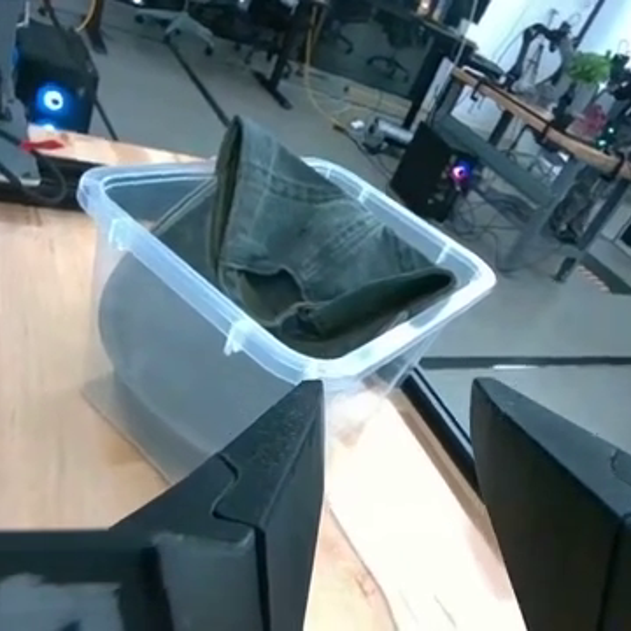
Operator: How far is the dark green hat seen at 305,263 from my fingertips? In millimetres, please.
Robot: 297 mm.
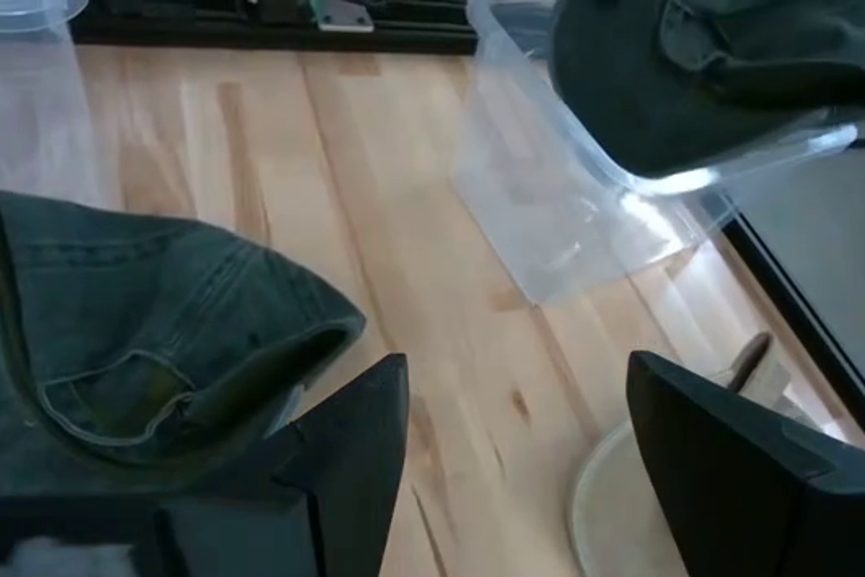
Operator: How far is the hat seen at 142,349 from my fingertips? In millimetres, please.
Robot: 249 mm.
